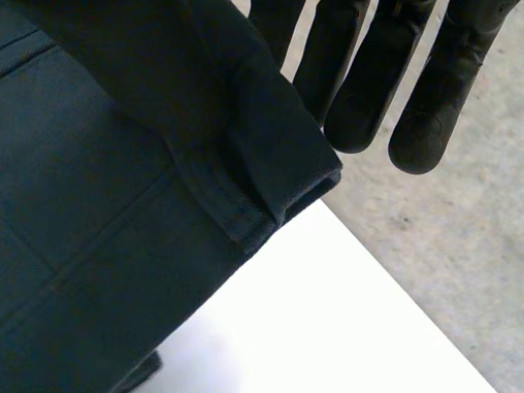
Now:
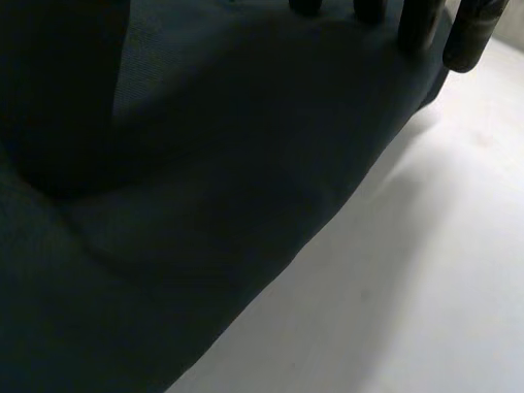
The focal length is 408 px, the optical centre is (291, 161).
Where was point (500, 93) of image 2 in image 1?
[281, 279]
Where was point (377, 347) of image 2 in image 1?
out of view
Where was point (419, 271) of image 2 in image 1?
out of view
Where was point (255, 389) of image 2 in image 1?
out of view
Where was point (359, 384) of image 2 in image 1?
out of view
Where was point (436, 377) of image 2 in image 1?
out of view
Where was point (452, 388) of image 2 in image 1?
out of view
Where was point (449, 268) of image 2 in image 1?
out of view
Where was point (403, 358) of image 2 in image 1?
out of view
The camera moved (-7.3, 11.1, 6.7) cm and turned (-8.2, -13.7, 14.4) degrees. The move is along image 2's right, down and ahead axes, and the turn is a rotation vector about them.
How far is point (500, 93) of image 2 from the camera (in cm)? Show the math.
Same point in image 1: (281, 279)
Lens distortion: small
With the camera's turn undone = (281, 279) rotated by (8.2, 13.7, -14.4) degrees = (401, 207)
Disparity in y = 207 − 93 = 114 px
Pixels from centre = 207 − 161 = 46 px
Depth = (focal length × move down − pixels from centre × move ahead) ÷ disparity = (408 × 11.1 − 46 × 6.7) ÷ 114 = (4528.8 − 308.2) ÷ 114 = 4220.6 ÷ 114 = 37.0 cm
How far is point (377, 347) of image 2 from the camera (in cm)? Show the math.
Same point in image 1: out of view, so can't triangulate
Depth ≈ 12.9 cm
